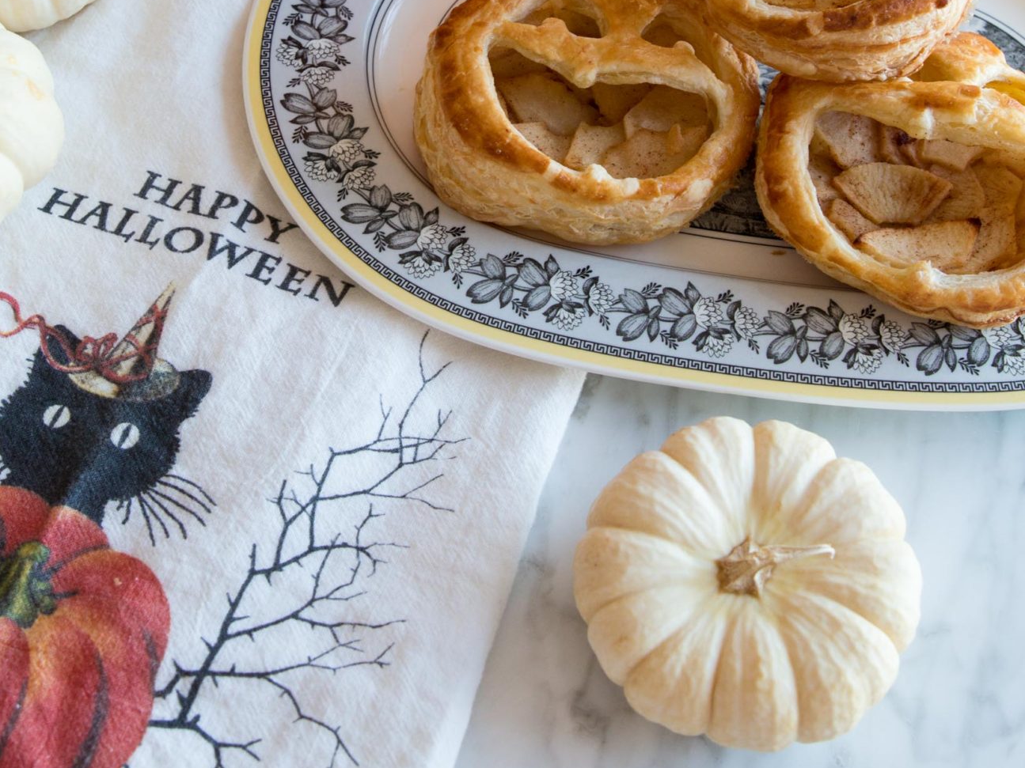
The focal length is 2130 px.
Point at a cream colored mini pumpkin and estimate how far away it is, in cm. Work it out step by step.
Position in the image: (749, 584)
Endpoints: (591, 518), (902, 648)
Apparent size = √((902 − 591)² + (648 − 518)²) = 337 px
Real size ≈ 8.2 cm
Depth = focal length × real size / apparent size = 2130 × 8.2 / 337 = 51.8 cm
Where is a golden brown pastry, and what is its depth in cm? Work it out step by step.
Position in the image: (582, 105)
Endpoints: (419, 95), (753, 119)
Apparent size = √((753 − 419)² + (119 − 95)²) = 335 px
Real size ≈ 9.5 cm
Depth = focal length × real size / apparent size = 2130 × 9.5 / 335 = 60.4 cm
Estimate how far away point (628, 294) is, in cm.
58.9
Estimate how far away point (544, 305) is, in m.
0.583
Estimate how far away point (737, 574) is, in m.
0.512
